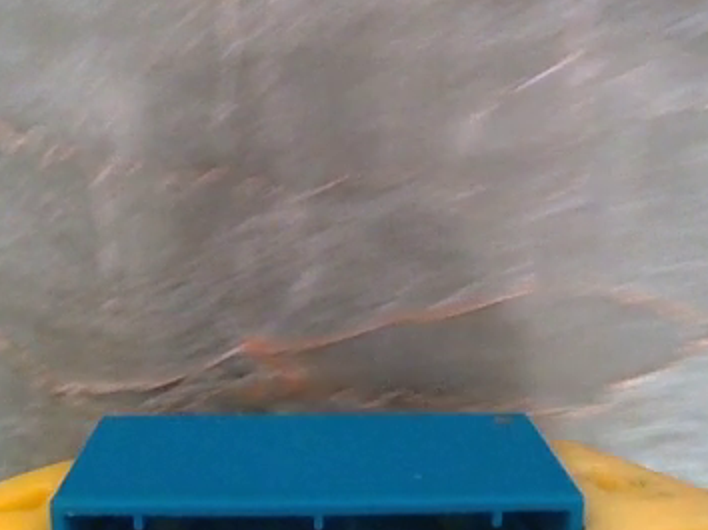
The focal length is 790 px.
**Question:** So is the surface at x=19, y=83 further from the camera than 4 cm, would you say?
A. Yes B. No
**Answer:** A

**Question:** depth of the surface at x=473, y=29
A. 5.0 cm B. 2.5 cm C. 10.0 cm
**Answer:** C

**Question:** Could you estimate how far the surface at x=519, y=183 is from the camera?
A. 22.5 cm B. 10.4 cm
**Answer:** B

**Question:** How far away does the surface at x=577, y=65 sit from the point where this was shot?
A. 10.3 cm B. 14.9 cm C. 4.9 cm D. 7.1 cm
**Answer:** A

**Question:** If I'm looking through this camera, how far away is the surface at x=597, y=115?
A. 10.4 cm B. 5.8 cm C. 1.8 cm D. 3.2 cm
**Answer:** A

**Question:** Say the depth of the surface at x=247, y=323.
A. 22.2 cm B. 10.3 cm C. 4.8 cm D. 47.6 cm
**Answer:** B

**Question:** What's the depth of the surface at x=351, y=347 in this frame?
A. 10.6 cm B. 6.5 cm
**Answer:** A

